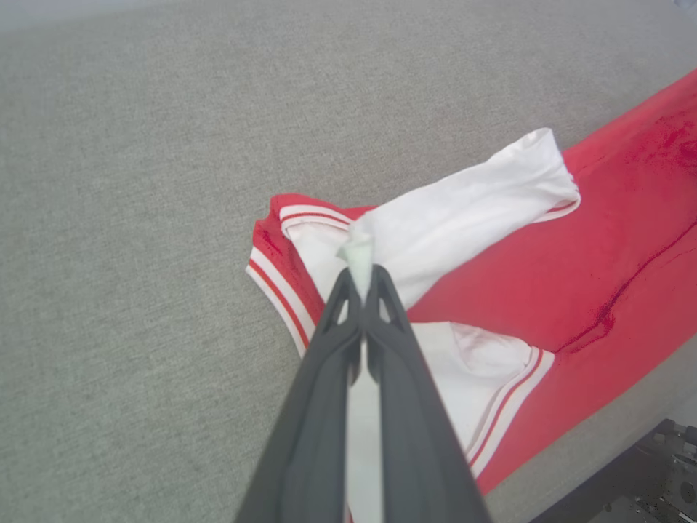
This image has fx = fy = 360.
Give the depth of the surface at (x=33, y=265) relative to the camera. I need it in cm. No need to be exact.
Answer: 22 cm
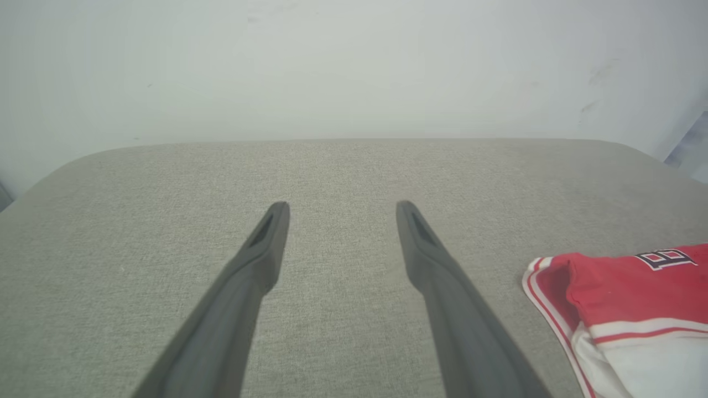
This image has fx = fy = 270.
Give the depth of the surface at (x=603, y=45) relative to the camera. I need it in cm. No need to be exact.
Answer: 61 cm
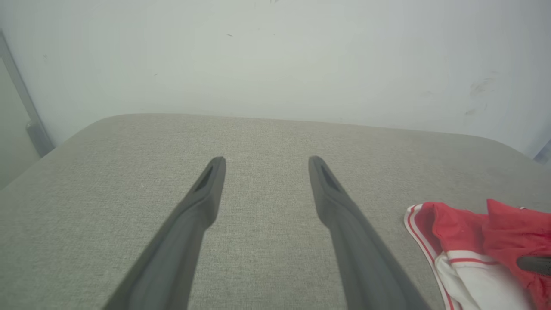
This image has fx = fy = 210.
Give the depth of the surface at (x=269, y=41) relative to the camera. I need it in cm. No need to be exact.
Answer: 57 cm
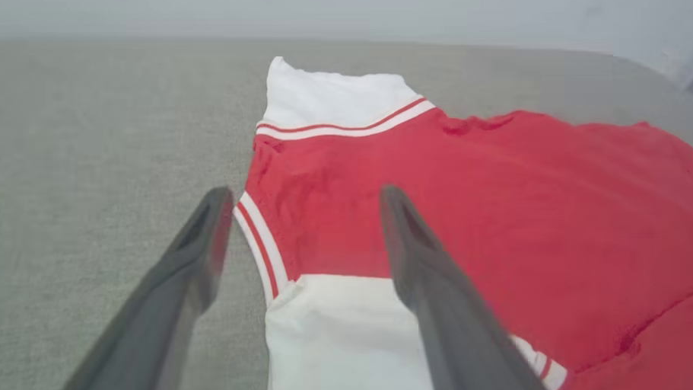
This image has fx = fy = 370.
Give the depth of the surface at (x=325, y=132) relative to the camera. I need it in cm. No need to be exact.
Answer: 30 cm
